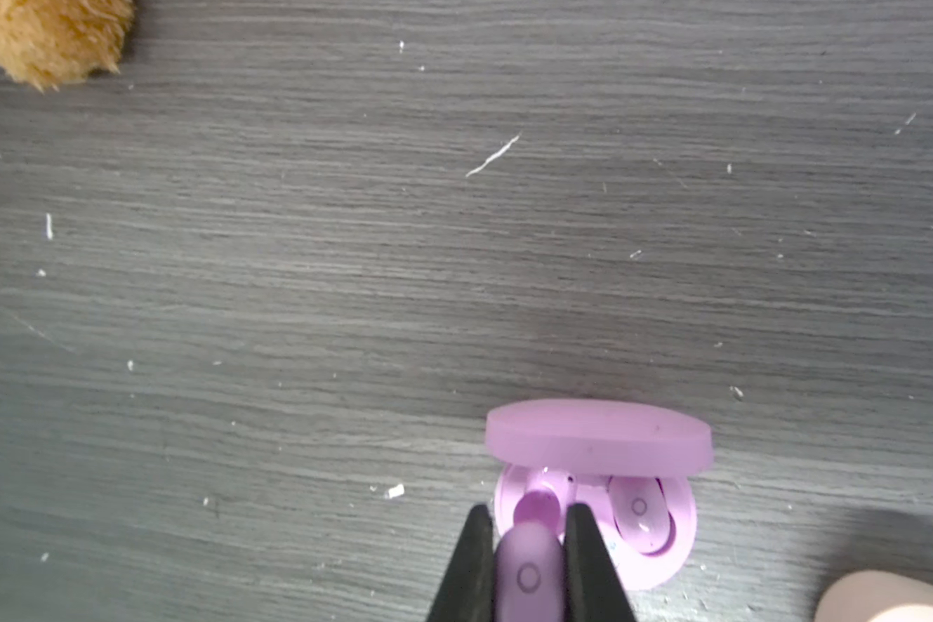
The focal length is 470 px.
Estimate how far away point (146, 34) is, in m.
0.20
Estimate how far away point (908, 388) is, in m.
0.15
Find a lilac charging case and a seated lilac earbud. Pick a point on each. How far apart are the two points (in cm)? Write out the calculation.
Lilac charging case: at (585, 439), depth ≈ 10.9 cm
Seated lilac earbud: at (642, 519), depth ≈ 13.1 cm
Difference across the image ≈ 3.4 cm
Depth difference = 13.1 − 10.9 = 2.2 cm
Distance = √(difference across the image² + depth difference²) = √(3.4² + 2.2²) = 4.0 cm
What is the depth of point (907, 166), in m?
0.16
